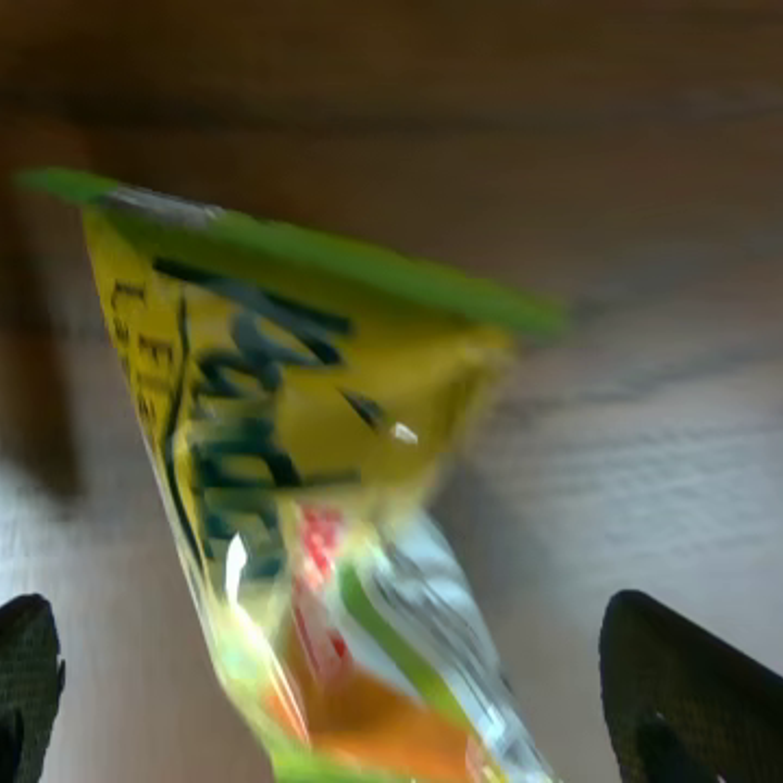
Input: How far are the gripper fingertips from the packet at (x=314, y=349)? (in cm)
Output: 4.3
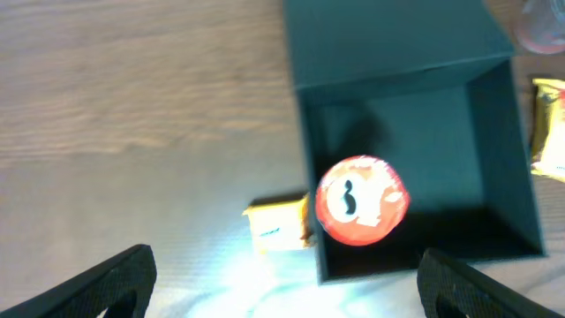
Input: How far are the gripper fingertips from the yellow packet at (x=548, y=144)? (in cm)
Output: 33.9
